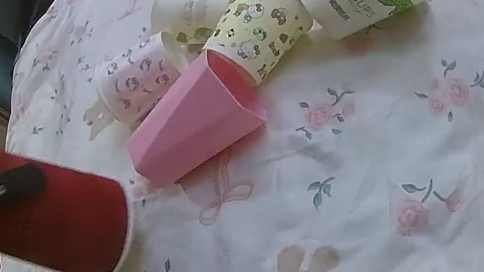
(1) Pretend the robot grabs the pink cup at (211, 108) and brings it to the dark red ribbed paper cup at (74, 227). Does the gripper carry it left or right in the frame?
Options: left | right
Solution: left
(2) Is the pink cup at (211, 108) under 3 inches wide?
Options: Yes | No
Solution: Yes
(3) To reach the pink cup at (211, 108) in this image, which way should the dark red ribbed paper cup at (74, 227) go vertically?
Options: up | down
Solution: up
